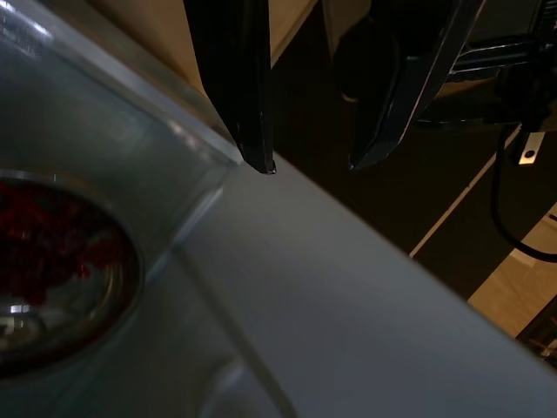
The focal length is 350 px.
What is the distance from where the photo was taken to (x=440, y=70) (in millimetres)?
68

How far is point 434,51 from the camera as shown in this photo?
0.065 metres

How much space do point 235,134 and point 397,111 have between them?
39 mm

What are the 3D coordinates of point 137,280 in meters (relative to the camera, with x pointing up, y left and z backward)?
(-0.055, 0.117, -0.285)

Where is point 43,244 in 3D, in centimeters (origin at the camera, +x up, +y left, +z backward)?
(-2.5, 19.8, -28.8)

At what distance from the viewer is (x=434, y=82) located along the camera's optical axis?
0.231ft

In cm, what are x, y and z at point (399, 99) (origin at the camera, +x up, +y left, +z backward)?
(2.5, -2.6, -7.4)

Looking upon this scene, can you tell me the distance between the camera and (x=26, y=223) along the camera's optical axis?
27.1 centimetres

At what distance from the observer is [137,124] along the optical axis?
1.066ft

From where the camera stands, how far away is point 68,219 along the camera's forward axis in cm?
28.2

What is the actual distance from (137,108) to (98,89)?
3.5 cm

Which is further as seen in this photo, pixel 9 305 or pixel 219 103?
pixel 9 305

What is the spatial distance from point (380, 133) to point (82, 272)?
12.08 inches

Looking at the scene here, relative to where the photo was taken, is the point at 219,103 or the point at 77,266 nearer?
the point at 219,103

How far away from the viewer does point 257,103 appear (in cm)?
7.5

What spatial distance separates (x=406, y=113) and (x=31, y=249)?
31.8 cm

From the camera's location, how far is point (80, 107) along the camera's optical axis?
295 mm

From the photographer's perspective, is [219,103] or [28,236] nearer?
[219,103]

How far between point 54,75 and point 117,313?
20.3cm

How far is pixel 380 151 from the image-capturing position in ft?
0.300

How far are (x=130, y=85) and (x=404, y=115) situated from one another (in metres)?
0.282
